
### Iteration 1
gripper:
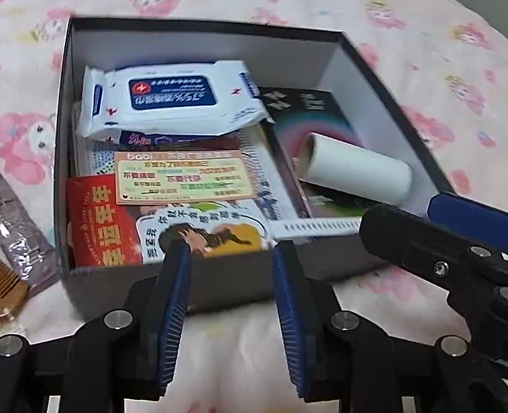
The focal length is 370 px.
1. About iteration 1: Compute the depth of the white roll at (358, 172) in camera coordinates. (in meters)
Approx. 0.308 m
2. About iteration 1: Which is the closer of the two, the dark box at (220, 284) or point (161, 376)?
Point (161, 376)

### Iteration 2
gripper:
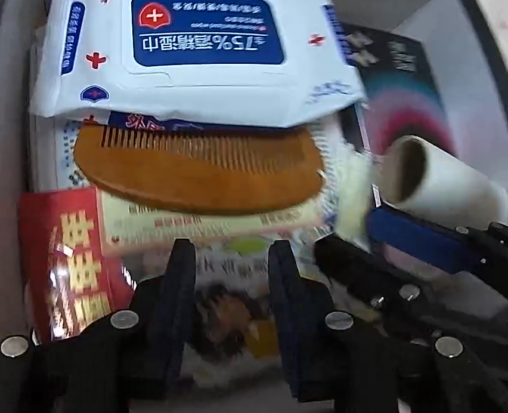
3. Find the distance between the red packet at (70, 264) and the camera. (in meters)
Approx. 0.141 m
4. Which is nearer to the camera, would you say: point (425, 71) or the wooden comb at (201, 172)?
The wooden comb at (201, 172)

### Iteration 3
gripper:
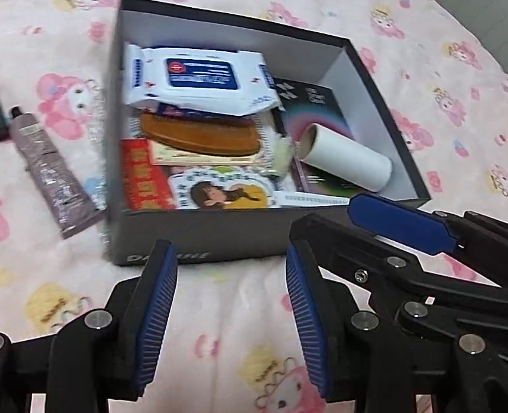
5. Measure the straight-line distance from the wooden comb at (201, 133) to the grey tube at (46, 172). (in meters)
Approx. 0.151 m
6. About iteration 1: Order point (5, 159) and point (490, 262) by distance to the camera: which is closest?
Point (490, 262)
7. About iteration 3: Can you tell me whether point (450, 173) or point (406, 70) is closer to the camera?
Point (450, 173)
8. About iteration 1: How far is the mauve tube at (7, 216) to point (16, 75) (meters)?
Approx. 0.180 m
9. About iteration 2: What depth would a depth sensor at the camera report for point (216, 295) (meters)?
Approx. 0.160 m
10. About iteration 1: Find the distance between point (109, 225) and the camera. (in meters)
Approx. 0.243 m
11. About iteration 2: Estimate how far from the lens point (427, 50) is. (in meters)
Approx. 0.267 m
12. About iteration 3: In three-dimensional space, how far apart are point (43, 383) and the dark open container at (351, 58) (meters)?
Approx. 0.474 m
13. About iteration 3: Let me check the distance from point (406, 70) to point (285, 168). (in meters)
Approx. 0.382 m
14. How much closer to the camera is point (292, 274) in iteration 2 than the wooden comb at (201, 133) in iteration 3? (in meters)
0.235 m
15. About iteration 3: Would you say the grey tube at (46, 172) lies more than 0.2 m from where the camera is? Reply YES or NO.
YES
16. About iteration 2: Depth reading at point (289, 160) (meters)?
Approx. 0.185 m
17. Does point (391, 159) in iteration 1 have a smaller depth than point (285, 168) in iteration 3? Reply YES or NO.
YES
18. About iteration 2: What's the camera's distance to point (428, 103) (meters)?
Approx. 0.255 m
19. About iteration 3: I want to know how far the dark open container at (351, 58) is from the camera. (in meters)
Approx. 0.441 m
